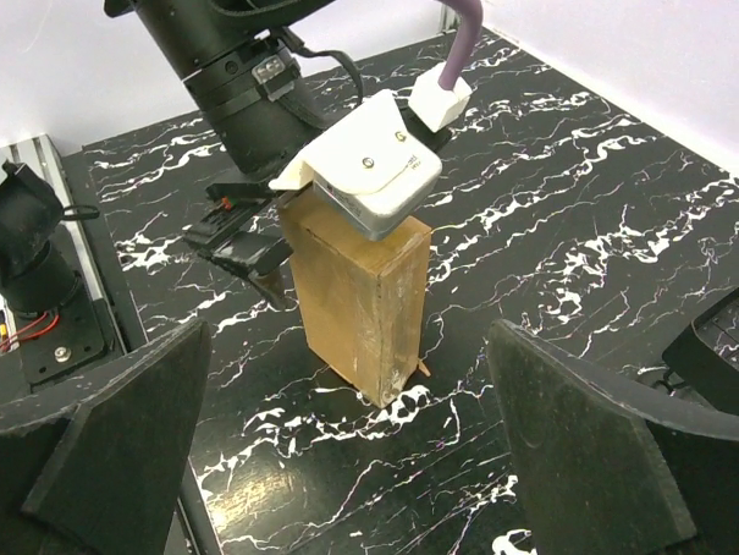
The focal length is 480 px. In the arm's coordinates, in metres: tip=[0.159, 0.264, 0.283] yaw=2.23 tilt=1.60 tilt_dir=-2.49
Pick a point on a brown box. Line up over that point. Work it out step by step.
Brown box: pixel (360, 311)
Where the gripper would land: (364, 538)
Error right in the image: about 0.003 m
Error up in the image: about 0.102 m
Image right, in the arm's axes = (cos(yaw), sin(yaw)) = (cos(2.23), sin(2.23)) = (-0.612, 0.790)
Image up, in the arm's axes = (-sin(yaw), cos(yaw)) = (-0.790, -0.612)
Move = error right * image right + error up * image up = 0.003 * (-0.612, 0.790) + 0.102 * (-0.790, -0.612) = (-0.082, -0.060) m
Goal = tip + move = (0.159, 0.264) + (-0.082, -0.060) = (0.077, 0.204) m
Length of the move = sqrt((-0.082)^2 + (-0.060)^2) = 0.102 m
Lined up already (within 0.02 m)? 0.102 >= 0.02, so no
